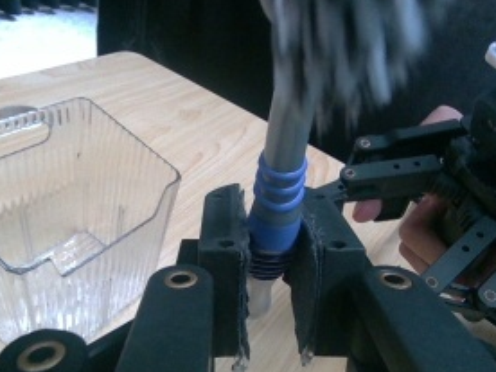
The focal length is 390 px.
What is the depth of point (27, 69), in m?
1.688
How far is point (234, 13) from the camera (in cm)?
130.8
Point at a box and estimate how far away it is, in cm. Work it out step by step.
Pixel: (44, 191)
Edge pixels: (13, 117), (111, 318)
Size in the image = √((111 - 13)² + (318 - 117)²) = 224 px
True size ≈ 13.8 cm
Depth = focal length · true size / size in the image = 390 · 13.8 / 224 = 24.0 cm
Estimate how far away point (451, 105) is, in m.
1.068
